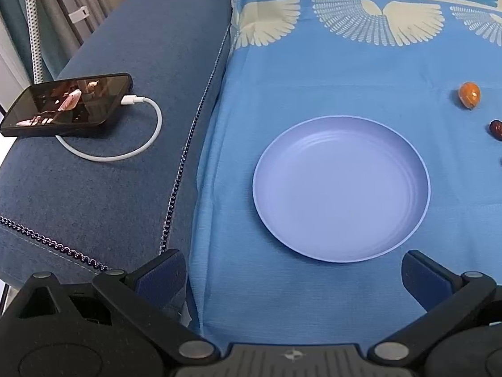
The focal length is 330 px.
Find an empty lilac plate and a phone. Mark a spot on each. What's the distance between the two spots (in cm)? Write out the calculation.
Empty lilac plate: at (341, 226), depth ≈ 36.1 cm
Phone: at (67, 105), depth ≈ 27.3 cm
Offset in the image plane ≈ 30.9 cm
Depth offset = 36.1 - 27.3 = 8.8 cm
Straight-line distance = √(offset in the image plane² + depth offset²) = √(30.9² + 8.8²) = 32.1 cm
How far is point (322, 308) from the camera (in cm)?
31.1
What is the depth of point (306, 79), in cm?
52.4
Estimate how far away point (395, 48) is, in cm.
55.4
